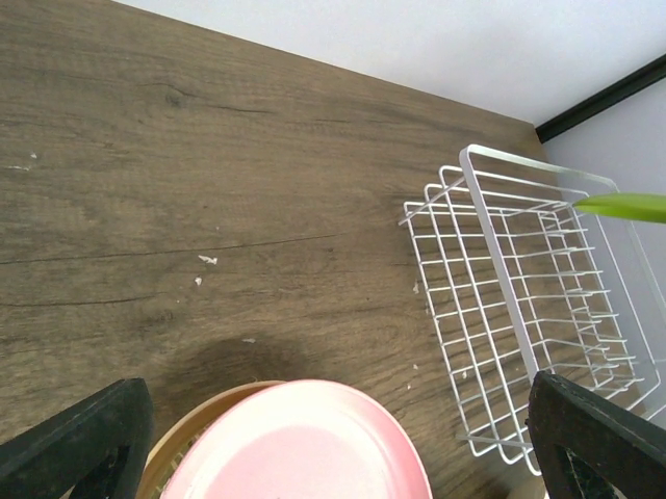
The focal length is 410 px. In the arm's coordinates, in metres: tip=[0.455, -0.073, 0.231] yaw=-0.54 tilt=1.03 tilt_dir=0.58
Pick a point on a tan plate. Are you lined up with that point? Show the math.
Tan plate: at (172, 447)
Going straight down, the gripper lands at: (139, 429)
Gap right in the image ≈ 0.014 m
Gap up in the image ≈ -0.010 m
Image right, in the arm's axes = (cos(yaw), sin(yaw)) = (cos(-0.54), sin(-0.54)) = (0.858, -0.514)
Image up, in the arm's axes = (-sin(yaw), cos(yaw)) = (0.514, 0.858)
Move = gap right × image right + gap up × image up = 0.014 × (0.858, -0.514) + (-0.010) × (0.514, 0.858) = (0.007, -0.016) m
Target = tip + move = (0.455, -0.073) + (0.007, -0.016) = (0.462, -0.089) m
Distance to move = √(0.007² + (-0.016)²) = 0.017 m
Lined up (within 0.02 m)? 0.017 < 0.02, so yes
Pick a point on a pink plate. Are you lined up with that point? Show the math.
Pink plate: at (308, 439)
Going straight down, the gripper lands at: (139, 429)
Gap right in the image ≈ 0.106 m
Gap up in the image ≈ -0.005 m
Image right, in the arm's axes = (cos(yaw), sin(yaw)) = (cos(-0.54), sin(-0.54)) = (0.858, -0.514)
Image up, in the arm's axes = (-sin(yaw), cos(yaw)) = (0.514, 0.858)
Move = gap right × image right + gap up × image up = 0.106 × (0.858, -0.514) + (-0.005) × (0.514, 0.858) = (0.088, -0.059) m
Target = tip + move = (0.455, -0.073) + (0.088, -0.059) = (0.543, -0.132) m
Distance to move = √(0.088² + (-0.059)²) = 0.106 m
Lined up (within 0.02 m)? 0.106 ≥ 0.02, so no
